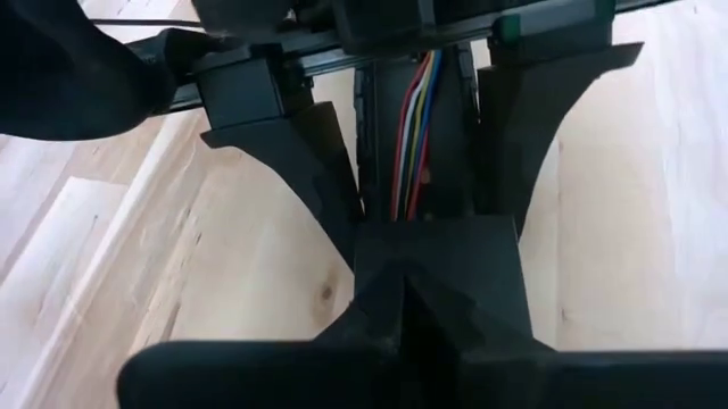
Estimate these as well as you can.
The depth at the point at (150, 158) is 19.1 cm.
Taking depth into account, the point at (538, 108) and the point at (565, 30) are 2.1 cm apart.
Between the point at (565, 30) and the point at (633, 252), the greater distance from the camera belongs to the point at (633, 252).
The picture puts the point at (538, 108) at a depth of 10.6 cm.
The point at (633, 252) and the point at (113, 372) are 20.5 cm apart.
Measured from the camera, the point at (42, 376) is 15.0 cm away.
